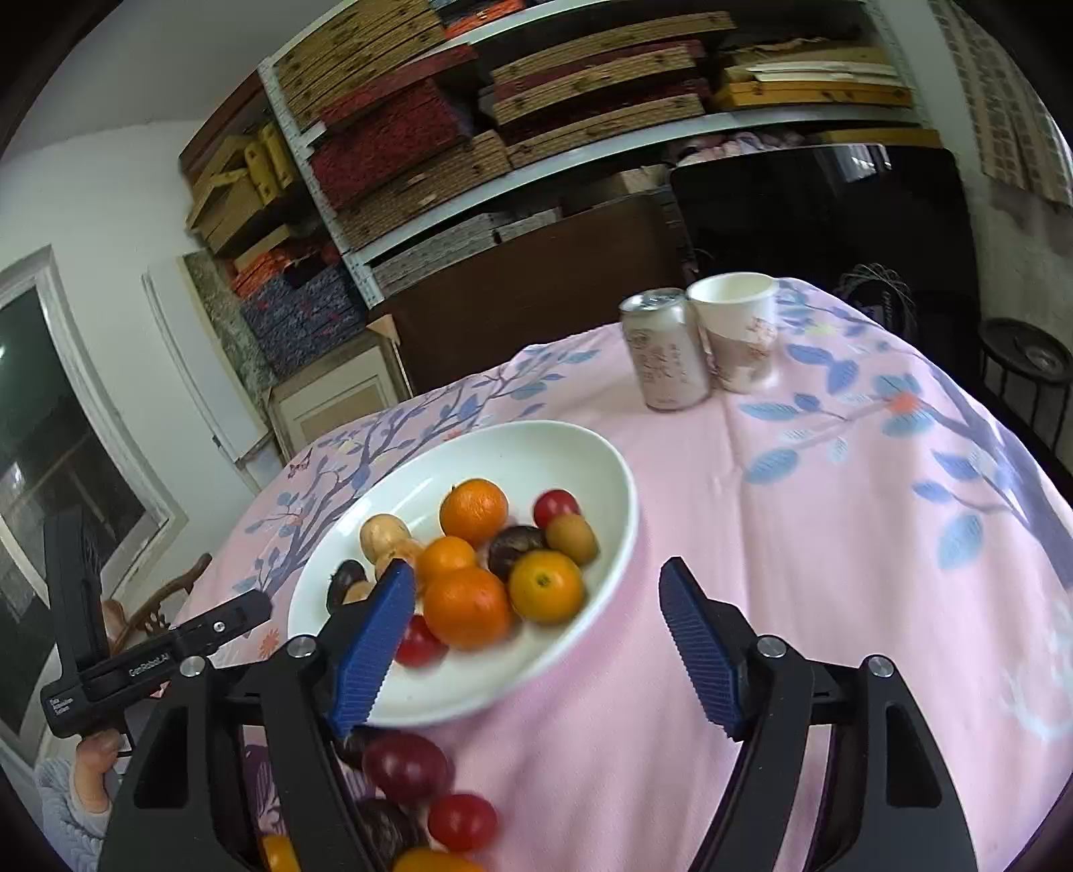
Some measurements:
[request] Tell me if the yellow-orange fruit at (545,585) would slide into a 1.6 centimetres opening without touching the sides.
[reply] No
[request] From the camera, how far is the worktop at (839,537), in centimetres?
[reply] 17 centimetres
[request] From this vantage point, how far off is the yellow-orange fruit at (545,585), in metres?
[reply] 0.18 metres
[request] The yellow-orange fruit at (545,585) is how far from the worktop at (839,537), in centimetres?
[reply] 15 centimetres
